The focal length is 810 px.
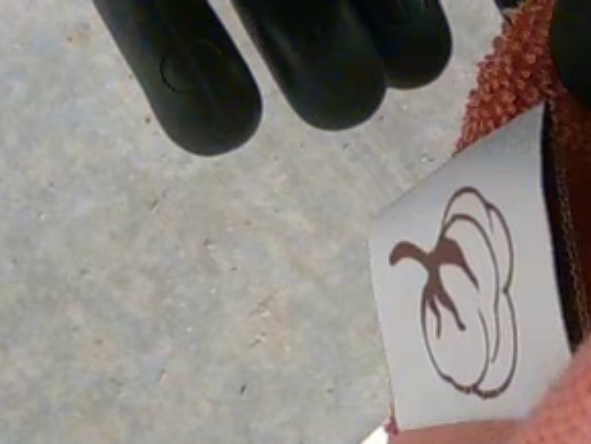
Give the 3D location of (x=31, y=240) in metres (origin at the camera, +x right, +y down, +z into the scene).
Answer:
(-0.197, 0.012, 0.652)

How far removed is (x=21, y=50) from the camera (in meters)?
0.65

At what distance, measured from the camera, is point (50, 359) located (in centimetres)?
65.6

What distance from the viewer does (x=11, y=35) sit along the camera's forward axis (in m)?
0.65

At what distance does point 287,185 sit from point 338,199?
0.149 feet

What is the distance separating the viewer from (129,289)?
2.179ft

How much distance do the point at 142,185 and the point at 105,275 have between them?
0.244ft

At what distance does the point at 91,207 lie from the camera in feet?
2.16

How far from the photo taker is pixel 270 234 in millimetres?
681

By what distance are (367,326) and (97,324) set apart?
21.4 cm

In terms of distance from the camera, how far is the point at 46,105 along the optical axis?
0.65 m

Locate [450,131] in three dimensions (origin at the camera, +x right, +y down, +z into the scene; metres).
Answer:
(0.139, -0.080, 0.706)

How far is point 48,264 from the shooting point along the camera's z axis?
0.65 metres

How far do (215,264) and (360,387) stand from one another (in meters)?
0.16

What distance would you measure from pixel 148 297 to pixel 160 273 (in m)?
0.02

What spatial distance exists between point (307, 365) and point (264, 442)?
0.07 metres

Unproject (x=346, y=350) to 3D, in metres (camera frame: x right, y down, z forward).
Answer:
(0.045, 0.107, 0.694)

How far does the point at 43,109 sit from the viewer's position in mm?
650
